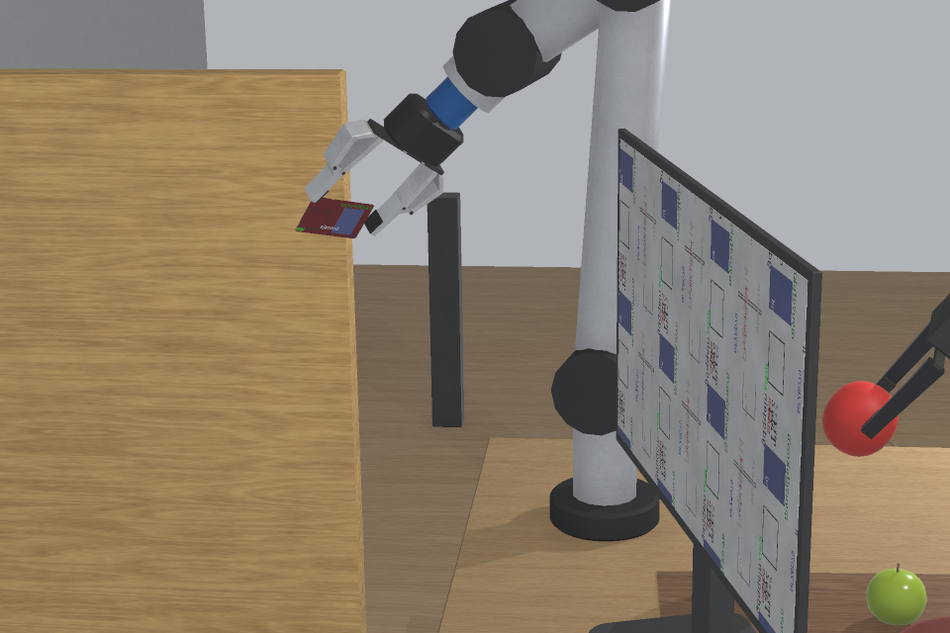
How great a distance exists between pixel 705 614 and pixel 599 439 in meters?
0.373

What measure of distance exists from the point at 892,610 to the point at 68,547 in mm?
1404

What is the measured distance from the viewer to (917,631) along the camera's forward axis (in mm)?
1815

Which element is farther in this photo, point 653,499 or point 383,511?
point 383,511

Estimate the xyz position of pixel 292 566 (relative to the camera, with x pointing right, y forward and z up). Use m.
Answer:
(-0.276, 2.795, -0.378)

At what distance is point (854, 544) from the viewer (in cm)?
211.7

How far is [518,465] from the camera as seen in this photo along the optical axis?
7.756 feet

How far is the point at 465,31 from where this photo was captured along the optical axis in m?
2.068

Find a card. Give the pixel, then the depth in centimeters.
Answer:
[334,218], 219.4 centimeters

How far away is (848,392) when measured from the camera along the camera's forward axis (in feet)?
6.639

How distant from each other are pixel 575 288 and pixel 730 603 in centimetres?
450.6

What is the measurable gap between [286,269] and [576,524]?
0.717m

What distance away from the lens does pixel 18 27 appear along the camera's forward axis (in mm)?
5889

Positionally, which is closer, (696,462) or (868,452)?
(696,462)

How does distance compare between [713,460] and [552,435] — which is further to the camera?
[552,435]

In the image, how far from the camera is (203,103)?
2.593 metres

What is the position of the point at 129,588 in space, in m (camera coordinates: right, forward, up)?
(-0.531, 2.835, -0.419)

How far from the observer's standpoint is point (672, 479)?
1834 mm
